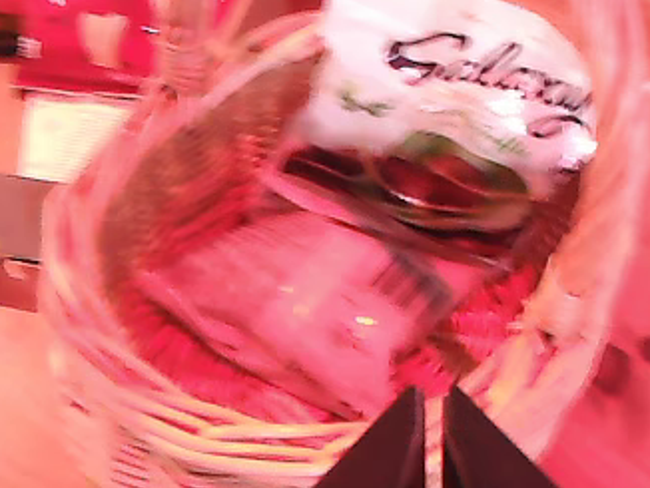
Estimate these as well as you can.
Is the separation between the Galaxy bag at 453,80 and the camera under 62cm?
Yep.
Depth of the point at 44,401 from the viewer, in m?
0.392m.
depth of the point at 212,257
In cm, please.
37.4cm.
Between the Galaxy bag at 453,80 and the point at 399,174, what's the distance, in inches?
2.1in.
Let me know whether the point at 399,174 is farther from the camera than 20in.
Nope.
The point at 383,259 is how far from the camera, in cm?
36.7cm.
